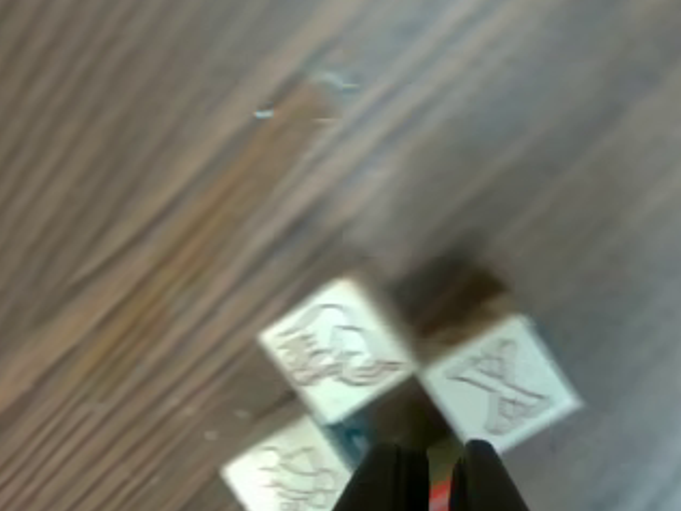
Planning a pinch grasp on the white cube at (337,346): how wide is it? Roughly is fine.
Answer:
3 cm
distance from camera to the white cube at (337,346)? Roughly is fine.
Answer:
18 cm
